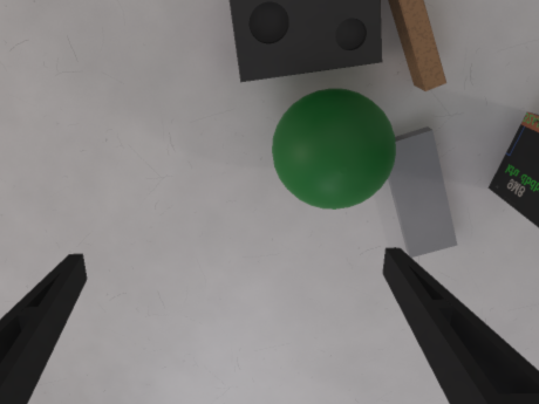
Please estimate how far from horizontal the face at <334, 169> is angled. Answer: ~8°
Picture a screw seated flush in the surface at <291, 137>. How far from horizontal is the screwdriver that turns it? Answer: ~33°
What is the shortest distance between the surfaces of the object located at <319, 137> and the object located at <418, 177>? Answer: ~10 mm
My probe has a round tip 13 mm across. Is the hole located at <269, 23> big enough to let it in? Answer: Yes
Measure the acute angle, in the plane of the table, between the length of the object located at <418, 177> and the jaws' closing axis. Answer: ~71°
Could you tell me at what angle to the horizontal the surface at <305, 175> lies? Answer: ~35°
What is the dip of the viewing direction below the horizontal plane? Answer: ~65°
